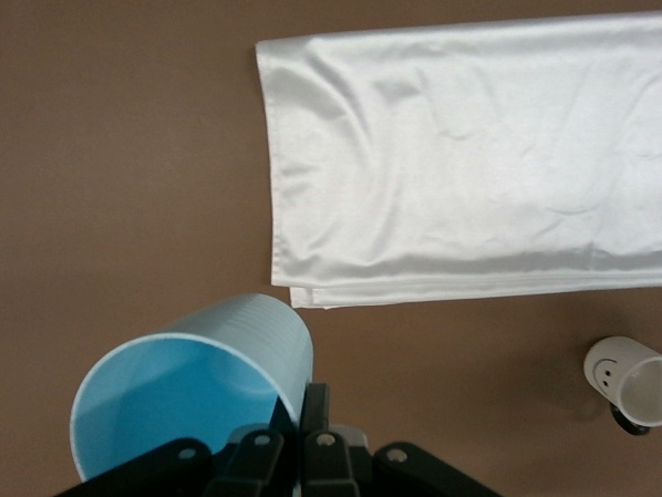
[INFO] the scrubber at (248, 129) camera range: Not in frame
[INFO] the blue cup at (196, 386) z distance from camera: 19 cm
